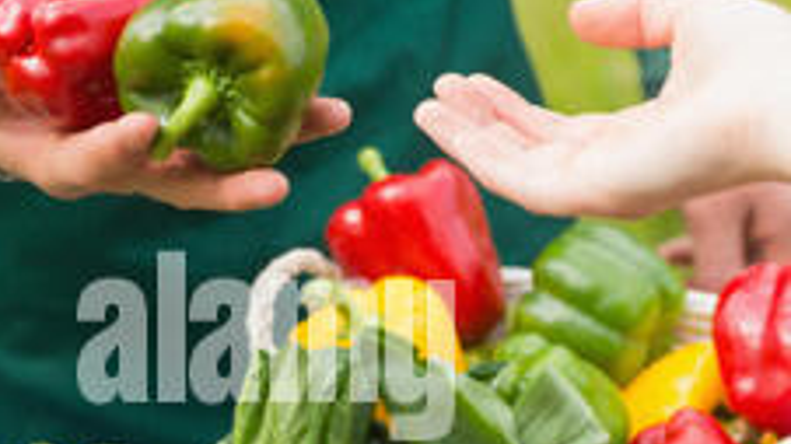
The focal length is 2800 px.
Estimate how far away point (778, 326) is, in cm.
134.3
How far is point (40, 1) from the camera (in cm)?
127.6
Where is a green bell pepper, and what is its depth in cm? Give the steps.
Pixel: (225, 68)
Edges: (120, 103), (327, 29)
Span in pixels = sqrt((327 - 120)^2 + (103 - 29)^2) = 220 px
Real span: about 9.9 cm
Distance from the camera = focal length * real span / span in pixels = 2800 * 9.9 / 220 = 126.0 cm
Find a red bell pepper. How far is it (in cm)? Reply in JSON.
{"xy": [75, 26], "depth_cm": 127.5}
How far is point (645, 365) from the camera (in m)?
1.45
